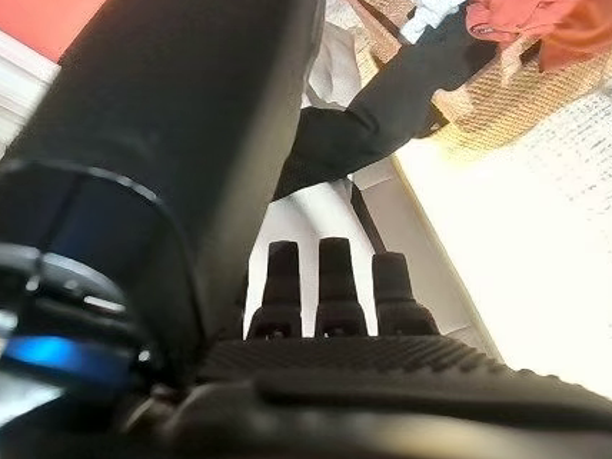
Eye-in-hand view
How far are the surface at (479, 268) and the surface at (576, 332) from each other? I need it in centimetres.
Roughly 16.1cm.

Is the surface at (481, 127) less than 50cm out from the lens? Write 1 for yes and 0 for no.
0

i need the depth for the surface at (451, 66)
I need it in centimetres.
I'd estimate 59.3cm.

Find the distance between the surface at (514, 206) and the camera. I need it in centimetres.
I'd estimate 75.5cm.

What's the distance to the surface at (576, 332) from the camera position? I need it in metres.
The camera is 0.648m from the surface at (576, 332).

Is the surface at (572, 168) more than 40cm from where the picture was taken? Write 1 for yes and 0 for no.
1

